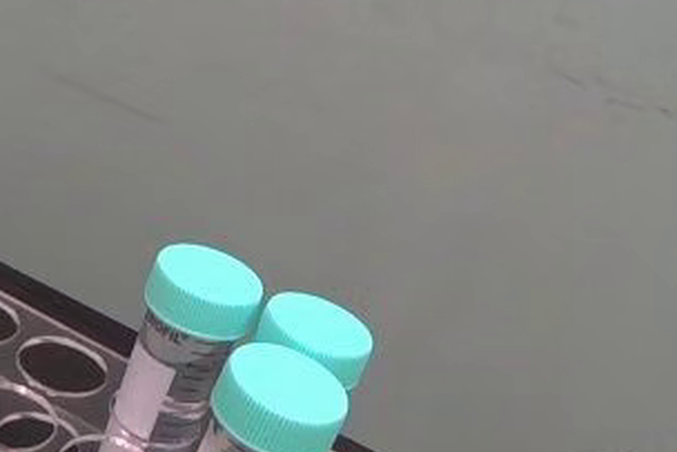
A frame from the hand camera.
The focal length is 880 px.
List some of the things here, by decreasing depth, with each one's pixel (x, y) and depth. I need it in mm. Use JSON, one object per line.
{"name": "teal plastic cap", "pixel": [315, 326], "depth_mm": 256}
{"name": "teal plastic cap", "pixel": [205, 292], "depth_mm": 249}

